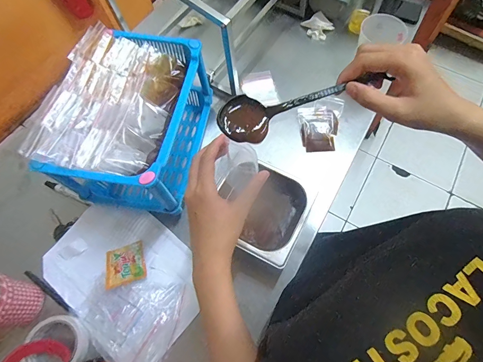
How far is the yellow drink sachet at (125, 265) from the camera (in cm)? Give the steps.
Edge pixels: (141, 240), (106, 289)
Physical span ~ 11.2 cm
Span in the image = sqrt((141 - 106)**2 + (289 - 240)**2) = 60 px
Focal length ~ 300 px
Distance = focal length * physical span / span in the image = 300 * 11.2 / 60 = 56.0 cm
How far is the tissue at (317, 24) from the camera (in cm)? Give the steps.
Edge pixels: (305, 20), (324, 40)
Physical span ~ 7.9 cm
Span in the image = sqrt((324 - 305)**2 + (40 - 20)**2) = 28 px
Distance = focal length * physical span / span in the image = 300 * 7.9 / 28 = 84.6 cm
